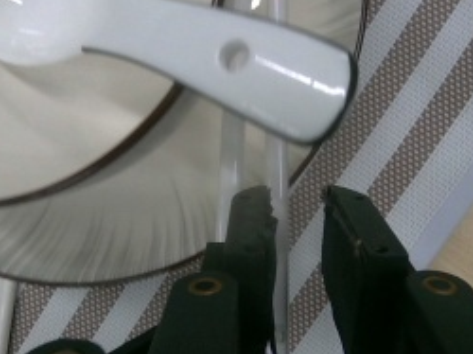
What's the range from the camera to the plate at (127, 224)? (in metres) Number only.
0.144
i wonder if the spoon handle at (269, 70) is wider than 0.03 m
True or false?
False.
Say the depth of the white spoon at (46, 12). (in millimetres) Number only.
119
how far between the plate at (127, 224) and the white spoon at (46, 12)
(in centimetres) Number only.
7.0
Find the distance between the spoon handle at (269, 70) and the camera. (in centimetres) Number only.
7.1
